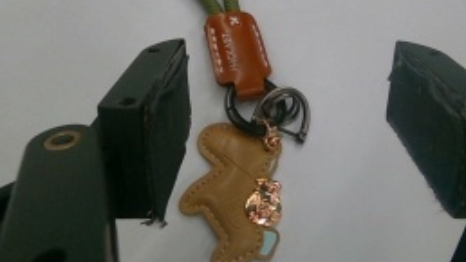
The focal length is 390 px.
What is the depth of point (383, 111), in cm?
19.3
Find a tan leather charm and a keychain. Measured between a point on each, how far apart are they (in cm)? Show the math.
Tan leather charm: pixel (235, 40), depth ≈ 17.3 cm
Keychain: pixel (235, 196), depth ≈ 15.5 cm
Difference across the image ≈ 6.3 cm
Depth difference = 17.3 - 15.5 = 1.8 cm
Total distance = √(difference across the image² + depth difference²) = √(6.3² + 1.8²) = 6.6 cm
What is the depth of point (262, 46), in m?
0.18
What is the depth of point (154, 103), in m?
0.08
